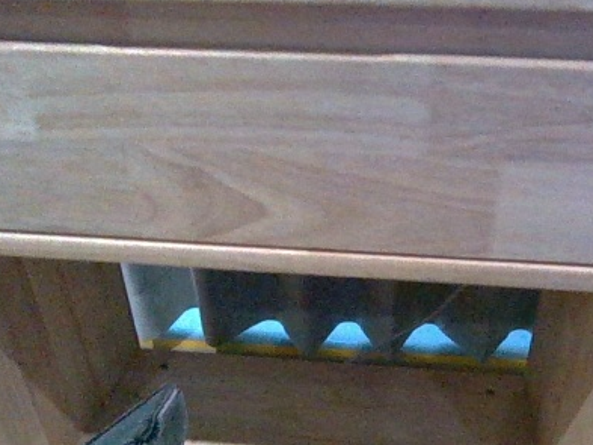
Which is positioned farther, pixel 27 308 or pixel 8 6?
pixel 27 308

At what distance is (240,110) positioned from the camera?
39.2 cm

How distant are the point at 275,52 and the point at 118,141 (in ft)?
0.399

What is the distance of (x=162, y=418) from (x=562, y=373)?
56.7 centimetres

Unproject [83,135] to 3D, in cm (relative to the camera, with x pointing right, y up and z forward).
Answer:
(-13.8, 5.6, 42.0)

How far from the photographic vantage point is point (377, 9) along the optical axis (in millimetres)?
350

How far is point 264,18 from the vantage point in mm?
366

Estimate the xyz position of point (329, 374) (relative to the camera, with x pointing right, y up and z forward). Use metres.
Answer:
(0.047, -0.218, 0.845)

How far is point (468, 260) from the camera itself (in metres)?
0.404

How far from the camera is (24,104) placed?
42.2 centimetres

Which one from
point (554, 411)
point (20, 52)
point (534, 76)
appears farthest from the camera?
point (554, 411)

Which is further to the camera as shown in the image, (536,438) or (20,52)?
(536,438)

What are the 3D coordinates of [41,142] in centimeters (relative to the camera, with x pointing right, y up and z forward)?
(-16.8, 5.2, 43.0)

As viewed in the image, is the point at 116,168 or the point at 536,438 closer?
the point at 116,168

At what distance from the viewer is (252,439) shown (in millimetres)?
744

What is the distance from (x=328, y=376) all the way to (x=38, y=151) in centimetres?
53.3

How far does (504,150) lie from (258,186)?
160 mm

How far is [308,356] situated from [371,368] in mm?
97

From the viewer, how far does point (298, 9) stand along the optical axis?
36.2 centimetres

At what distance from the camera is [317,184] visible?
1.314ft

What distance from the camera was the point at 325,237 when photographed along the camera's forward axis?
0.418 metres

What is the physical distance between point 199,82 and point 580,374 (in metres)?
0.409

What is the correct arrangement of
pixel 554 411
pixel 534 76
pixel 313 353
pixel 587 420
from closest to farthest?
pixel 534 76
pixel 587 420
pixel 554 411
pixel 313 353
